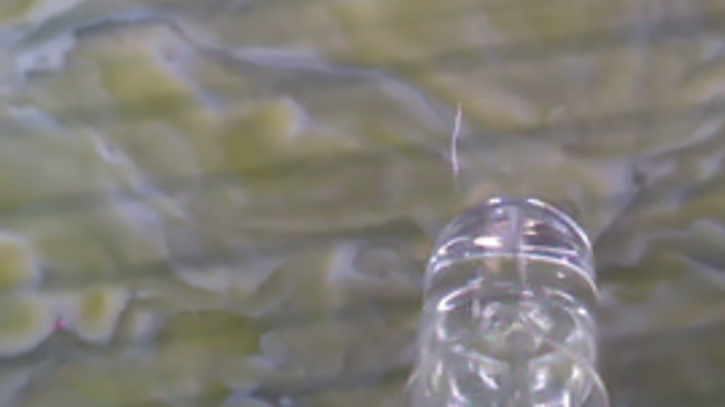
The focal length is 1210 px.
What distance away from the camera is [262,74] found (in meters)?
0.506

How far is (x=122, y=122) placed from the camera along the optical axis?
527mm

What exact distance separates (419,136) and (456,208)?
0.040 m

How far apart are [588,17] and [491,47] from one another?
4.1cm

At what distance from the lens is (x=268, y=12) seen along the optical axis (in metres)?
0.491

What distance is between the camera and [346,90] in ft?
1.659

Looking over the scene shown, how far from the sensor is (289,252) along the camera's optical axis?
55.4 centimetres

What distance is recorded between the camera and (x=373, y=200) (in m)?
0.534

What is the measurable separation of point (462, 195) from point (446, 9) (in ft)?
0.288

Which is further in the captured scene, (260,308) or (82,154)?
(260,308)

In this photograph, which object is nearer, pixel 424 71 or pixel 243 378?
pixel 424 71

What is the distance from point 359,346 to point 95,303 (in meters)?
0.120

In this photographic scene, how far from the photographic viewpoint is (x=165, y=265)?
0.565m

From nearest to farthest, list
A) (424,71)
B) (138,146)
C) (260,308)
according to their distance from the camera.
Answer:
1. (424,71)
2. (138,146)
3. (260,308)

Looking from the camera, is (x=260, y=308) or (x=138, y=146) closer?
(x=138, y=146)

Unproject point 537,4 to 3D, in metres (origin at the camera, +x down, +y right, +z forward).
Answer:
(-0.079, 0.069, 0.474)

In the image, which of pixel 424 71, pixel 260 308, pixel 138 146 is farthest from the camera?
pixel 260 308

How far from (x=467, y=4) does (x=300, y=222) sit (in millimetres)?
129

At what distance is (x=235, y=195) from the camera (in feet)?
1.773

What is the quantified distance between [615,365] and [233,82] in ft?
0.725

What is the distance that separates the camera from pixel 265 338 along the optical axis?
58.2 cm

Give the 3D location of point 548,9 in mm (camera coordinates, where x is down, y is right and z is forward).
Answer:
(-77, 73, 475)

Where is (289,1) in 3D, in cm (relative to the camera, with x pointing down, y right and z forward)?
(-8.0, -2.9, 48.7)
